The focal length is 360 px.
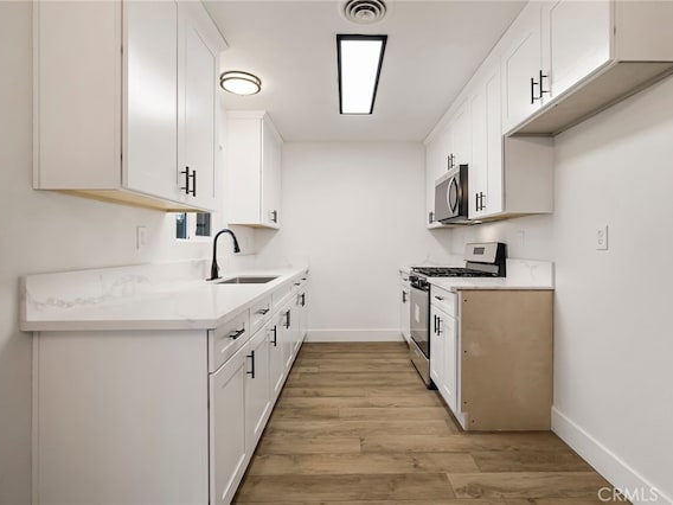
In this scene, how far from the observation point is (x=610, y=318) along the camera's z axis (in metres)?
1.68

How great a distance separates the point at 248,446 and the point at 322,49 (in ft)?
7.65

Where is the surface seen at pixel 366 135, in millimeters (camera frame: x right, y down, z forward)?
(355, -1344, 4130)

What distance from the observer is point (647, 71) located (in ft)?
4.44

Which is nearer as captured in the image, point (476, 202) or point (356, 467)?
point (356, 467)

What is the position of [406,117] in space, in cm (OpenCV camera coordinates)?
(70, -133, 353)

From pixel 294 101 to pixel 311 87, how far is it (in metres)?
0.33

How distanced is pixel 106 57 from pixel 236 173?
2.14m

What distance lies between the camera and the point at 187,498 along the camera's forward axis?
4.18 feet

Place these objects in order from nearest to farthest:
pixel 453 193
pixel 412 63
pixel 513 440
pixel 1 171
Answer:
pixel 1 171 → pixel 513 440 → pixel 412 63 → pixel 453 193

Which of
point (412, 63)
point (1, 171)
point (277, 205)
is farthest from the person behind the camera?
point (277, 205)

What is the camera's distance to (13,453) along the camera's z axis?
1253 mm

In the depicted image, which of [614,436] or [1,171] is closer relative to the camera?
[1,171]

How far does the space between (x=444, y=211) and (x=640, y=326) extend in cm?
191

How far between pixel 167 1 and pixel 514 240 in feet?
8.47

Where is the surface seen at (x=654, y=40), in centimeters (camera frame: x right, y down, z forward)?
(115, -77, 126)

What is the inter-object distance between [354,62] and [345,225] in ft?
7.15

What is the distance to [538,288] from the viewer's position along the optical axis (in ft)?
7.08

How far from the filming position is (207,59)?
208cm

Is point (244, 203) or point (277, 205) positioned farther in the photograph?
point (277, 205)

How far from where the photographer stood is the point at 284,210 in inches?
174

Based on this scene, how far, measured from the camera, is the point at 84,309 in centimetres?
150

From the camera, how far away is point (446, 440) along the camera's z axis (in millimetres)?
2059
